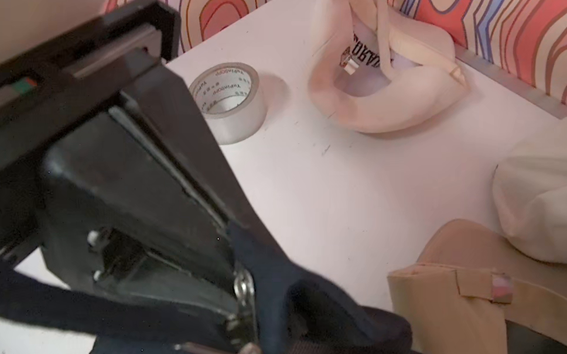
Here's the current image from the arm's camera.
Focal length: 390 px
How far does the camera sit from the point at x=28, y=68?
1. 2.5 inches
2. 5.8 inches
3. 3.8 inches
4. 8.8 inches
3
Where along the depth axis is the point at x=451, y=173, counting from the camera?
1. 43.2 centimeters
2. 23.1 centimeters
1
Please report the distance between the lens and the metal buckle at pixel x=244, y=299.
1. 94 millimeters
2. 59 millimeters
1
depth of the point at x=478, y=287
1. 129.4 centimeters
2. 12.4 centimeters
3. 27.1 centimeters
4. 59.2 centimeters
3
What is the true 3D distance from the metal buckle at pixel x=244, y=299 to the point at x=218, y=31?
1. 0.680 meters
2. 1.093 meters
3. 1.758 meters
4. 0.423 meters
1
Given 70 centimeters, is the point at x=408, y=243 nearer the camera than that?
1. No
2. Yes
2
